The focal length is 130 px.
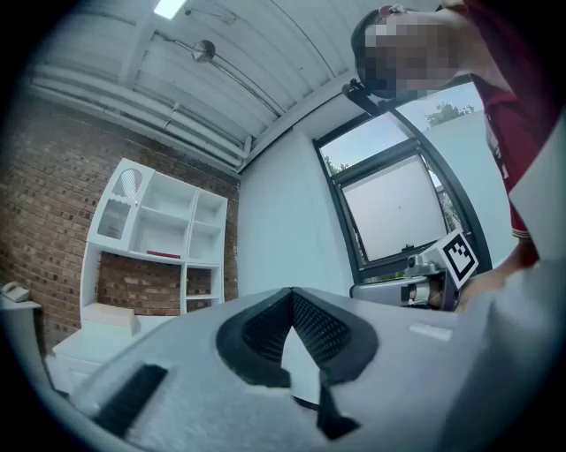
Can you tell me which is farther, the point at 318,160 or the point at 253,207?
the point at 253,207

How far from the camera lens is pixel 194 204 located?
40.01 inches

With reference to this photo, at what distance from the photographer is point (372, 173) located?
1.04 meters

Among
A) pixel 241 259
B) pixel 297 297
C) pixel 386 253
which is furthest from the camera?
pixel 241 259

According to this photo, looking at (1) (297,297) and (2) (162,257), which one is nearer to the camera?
(1) (297,297)

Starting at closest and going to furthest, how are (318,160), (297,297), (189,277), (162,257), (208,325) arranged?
1. (208,325)
2. (297,297)
3. (162,257)
4. (189,277)
5. (318,160)

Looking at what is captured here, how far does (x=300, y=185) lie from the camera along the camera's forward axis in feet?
3.83

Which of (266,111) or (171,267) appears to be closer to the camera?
(171,267)

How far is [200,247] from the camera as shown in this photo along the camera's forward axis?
3.777ft

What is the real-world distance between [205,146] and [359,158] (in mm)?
1685

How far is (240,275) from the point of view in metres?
1.39

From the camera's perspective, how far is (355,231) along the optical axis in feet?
3.49

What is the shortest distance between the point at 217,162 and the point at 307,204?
1.45m

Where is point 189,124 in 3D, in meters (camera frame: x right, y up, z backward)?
(-0.980, 1.027, -1.004)

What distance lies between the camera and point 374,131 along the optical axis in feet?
3.58

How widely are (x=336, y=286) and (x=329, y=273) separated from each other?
0.09 metres

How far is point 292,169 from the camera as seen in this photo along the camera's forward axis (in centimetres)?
128.7

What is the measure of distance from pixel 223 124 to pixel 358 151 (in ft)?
5.59

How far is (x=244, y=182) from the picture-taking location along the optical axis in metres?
1.87

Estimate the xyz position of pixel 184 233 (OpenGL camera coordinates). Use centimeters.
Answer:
(-92.8, -8.5, -105.8)

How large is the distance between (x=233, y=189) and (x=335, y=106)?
169.7 cm

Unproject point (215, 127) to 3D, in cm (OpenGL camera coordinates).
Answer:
(-93.2, 129.9, -143.1)

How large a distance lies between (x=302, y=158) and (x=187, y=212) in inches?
47.47
